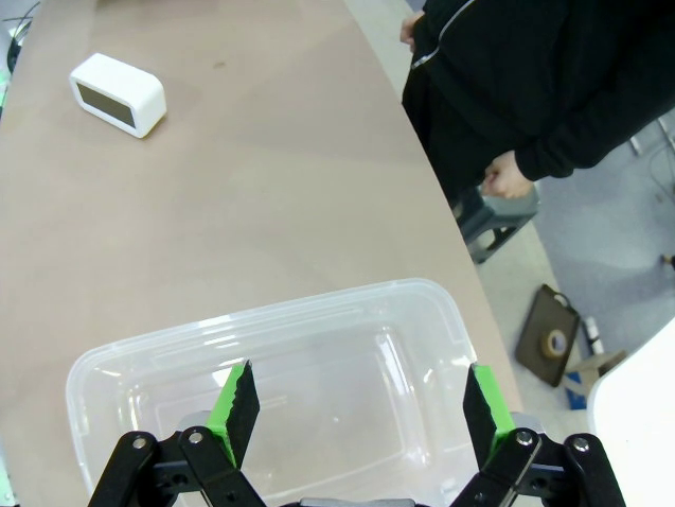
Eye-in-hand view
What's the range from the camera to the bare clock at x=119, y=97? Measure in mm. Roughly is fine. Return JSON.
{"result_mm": 360}
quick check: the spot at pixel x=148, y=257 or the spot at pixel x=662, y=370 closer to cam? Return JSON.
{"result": "spot at pixel x=148, y=257"}
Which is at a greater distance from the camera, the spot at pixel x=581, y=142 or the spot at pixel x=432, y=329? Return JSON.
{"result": "spot at pixel x=581, y=142"}
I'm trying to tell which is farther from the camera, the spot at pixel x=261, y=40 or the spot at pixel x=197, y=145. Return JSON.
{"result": "spot at pixel x=261, y=40"}
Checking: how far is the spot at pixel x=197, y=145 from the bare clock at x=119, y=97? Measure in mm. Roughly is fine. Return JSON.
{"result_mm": 115}
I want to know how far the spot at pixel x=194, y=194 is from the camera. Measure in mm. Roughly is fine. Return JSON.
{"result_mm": 411}
